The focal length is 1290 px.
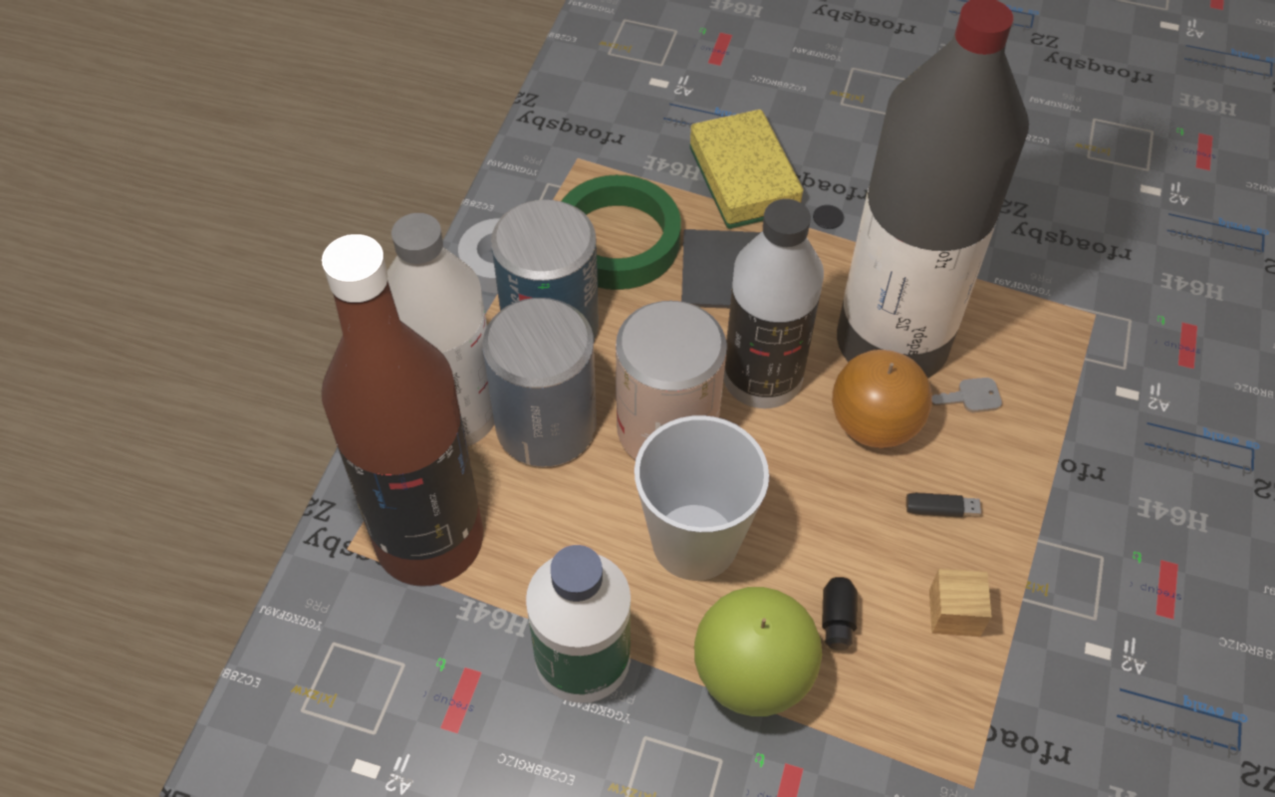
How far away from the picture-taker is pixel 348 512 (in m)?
0.91

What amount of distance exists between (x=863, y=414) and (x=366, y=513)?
1.131 feet

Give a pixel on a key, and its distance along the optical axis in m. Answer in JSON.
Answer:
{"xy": [972, 396], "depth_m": 0.963}

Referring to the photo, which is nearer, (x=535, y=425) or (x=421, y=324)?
(x=421, y=324)

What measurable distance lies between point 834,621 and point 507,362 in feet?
0.90

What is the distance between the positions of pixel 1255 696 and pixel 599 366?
1.651 ft

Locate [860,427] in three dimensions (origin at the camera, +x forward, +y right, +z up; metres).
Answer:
(0.906, 0.156, -0.021)

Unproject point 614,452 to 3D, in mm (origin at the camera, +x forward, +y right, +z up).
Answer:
(938, -17, -39)

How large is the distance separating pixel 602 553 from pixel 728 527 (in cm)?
12.8

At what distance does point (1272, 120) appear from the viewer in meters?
1.13

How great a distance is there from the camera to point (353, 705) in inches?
32.72

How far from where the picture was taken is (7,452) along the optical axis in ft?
5.97

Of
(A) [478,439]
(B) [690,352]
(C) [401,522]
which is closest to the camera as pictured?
(C) [401,522]

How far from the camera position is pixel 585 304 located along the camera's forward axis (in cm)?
93.6

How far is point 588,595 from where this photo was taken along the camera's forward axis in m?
0.74

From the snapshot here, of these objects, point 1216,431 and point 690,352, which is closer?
point 690,352

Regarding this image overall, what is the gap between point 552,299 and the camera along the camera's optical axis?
2.887 feet

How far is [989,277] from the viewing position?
1032mm
